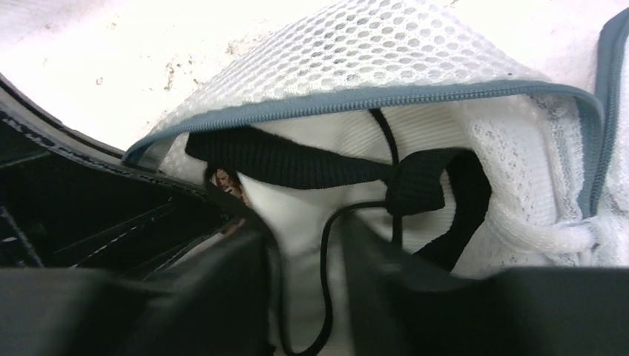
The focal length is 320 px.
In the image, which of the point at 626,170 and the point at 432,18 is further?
the point at 626,170

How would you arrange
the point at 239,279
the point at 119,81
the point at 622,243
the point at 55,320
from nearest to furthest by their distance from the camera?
the point at 55,320, the point at 239,279, the point at 622,243, the point at 119,81

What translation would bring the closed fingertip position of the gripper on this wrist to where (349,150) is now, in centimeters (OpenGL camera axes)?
(2.4, 3.3, -3.0)

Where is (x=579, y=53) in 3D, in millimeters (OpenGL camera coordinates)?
(157, 73, -186)

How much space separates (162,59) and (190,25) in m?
0.03

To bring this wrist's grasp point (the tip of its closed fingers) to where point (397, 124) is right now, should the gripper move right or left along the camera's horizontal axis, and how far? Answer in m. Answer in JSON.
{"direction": "right", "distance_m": 0.048}

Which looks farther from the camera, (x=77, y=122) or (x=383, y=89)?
(x=77, y=122)

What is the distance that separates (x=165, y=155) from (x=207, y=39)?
5.66 inches

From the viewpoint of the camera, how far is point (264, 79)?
107 mm

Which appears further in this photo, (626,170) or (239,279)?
(626,170)

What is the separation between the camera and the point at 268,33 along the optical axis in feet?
0.74

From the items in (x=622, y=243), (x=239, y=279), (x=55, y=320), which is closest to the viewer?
(x=55, y=320)

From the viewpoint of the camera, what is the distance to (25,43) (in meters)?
0.27

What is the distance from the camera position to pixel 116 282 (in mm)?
36

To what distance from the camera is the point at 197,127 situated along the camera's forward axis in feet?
0.35

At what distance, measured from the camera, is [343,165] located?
0.454 feet

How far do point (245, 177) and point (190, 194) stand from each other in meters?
0.03

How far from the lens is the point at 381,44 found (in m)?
0.10

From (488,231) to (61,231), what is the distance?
17.4 cm

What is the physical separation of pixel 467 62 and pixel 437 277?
6.8cm

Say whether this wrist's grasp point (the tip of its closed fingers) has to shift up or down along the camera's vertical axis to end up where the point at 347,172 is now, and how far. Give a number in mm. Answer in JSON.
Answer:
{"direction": "up", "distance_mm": 20}

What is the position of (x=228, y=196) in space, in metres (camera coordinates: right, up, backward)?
(-0.037, -0.008, -0.143)

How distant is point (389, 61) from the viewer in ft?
0.33

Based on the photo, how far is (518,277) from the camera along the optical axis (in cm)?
3.3

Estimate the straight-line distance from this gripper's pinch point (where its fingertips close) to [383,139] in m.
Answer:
0.07

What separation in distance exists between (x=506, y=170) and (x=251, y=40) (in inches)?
7.15

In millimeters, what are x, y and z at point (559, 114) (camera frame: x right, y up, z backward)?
(106, 27, -136)
